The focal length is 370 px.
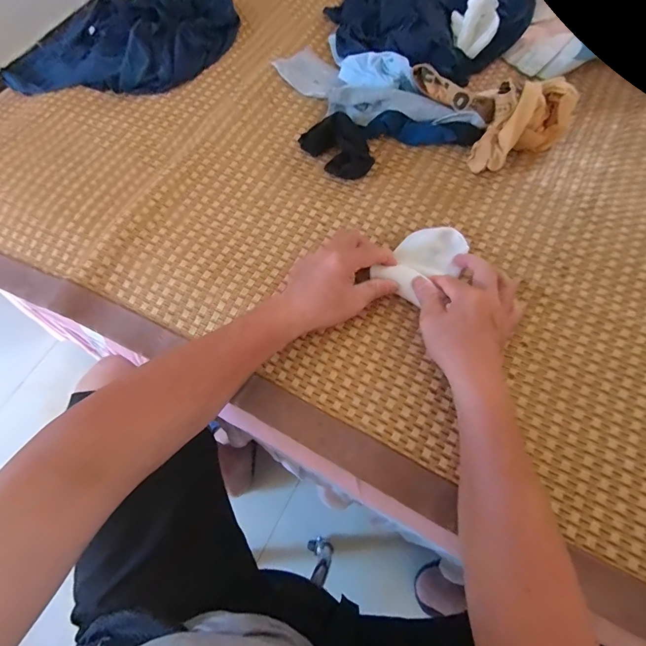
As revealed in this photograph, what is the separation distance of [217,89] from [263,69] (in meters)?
0.084

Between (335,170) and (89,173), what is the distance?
0.363 m

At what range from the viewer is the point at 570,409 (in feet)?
1.326

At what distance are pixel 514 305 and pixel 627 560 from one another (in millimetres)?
265

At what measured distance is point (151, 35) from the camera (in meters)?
0.615

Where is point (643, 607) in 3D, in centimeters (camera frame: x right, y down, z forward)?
(29.3, 26.0, 33.6)

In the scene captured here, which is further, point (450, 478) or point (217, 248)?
point (217, 248)

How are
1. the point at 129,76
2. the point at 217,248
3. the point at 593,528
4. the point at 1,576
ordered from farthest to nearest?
the point at 129,76 > the point at 217,248 > the point at 593,528 > the point at 1,576

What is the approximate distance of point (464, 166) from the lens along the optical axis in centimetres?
52.8

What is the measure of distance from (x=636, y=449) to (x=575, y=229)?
27.2 cm

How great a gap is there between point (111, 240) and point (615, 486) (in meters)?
0.647

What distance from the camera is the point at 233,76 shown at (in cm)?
61.5

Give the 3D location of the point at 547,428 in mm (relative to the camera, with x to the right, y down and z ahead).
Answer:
(242, 114, 398)

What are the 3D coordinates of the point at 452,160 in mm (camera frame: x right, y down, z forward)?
(188, -235, 533)

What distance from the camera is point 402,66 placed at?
525mm

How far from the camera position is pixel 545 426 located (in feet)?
1.309

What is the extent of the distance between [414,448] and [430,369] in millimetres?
90

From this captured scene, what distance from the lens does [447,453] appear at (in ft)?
1.304

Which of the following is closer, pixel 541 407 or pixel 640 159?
pixel 541 407

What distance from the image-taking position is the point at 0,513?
0.236 meters

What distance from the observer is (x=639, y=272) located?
45.4cm

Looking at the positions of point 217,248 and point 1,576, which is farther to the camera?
point 217,248

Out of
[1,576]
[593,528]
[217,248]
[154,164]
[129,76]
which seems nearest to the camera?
[1,576]
